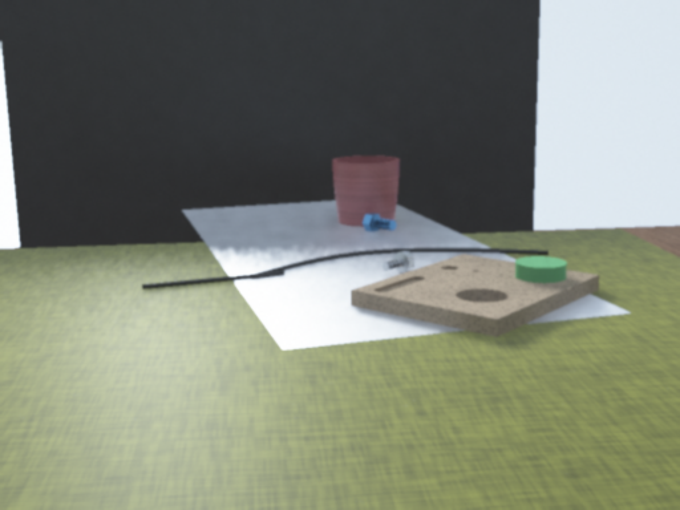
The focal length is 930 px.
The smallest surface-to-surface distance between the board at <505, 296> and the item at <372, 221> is 7 inches.
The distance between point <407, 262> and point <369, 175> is 9 inches.
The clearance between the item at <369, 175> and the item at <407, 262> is 8 inches.
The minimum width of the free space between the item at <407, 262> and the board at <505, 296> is 1 inch.
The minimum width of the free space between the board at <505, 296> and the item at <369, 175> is 8 inches.
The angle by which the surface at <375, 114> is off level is 90°.
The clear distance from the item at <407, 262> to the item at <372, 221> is 6 inches.
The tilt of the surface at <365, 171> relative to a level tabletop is 88°.
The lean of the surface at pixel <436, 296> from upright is 90°.
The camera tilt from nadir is 77°.
